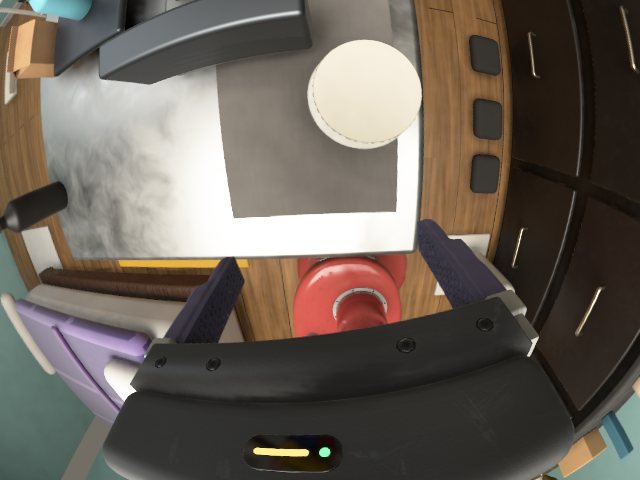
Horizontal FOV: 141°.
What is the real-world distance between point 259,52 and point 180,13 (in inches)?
3.64

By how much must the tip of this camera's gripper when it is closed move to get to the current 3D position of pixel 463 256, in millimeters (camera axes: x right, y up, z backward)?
(58, 1, 53)

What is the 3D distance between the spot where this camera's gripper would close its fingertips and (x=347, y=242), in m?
0.195

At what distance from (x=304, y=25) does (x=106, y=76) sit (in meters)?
0.186

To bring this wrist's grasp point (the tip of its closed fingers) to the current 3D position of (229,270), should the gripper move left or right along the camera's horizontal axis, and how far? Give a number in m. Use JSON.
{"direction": "left", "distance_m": 0.056}

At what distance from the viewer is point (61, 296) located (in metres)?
1.045

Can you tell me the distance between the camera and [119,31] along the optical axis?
0.614 ft

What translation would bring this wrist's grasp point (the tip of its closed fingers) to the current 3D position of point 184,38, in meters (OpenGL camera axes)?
(-0.108, 0.163, 0.015)

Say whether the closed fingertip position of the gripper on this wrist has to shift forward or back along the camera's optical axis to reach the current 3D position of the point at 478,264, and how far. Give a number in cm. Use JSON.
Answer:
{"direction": "back", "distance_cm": 6.1}

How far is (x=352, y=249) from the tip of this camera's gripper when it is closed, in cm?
20.0

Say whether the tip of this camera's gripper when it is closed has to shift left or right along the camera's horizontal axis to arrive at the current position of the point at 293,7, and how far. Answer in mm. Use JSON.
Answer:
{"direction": "left", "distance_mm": 22}

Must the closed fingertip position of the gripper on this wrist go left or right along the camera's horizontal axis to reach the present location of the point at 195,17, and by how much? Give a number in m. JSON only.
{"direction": "left", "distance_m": 0.099}

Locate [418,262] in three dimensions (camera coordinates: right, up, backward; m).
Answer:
(0.483, -0.110, -1.205)

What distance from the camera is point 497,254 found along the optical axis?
1098 mm

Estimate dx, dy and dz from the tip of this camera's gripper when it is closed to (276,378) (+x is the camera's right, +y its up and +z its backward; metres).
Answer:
(-0.014, -0.024, 0.098)

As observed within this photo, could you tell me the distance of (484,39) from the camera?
2.303 ft

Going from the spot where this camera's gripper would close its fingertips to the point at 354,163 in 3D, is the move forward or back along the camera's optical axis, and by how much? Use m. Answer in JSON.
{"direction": "forward", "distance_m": 0.138}

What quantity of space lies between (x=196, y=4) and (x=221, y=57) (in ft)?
0.242

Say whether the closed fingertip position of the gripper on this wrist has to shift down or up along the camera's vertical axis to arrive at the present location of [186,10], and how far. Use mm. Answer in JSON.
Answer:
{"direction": "up", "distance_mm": 187}

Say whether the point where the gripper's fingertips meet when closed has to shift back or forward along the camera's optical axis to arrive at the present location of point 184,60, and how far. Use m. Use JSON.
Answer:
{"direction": "forward", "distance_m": 0.028}
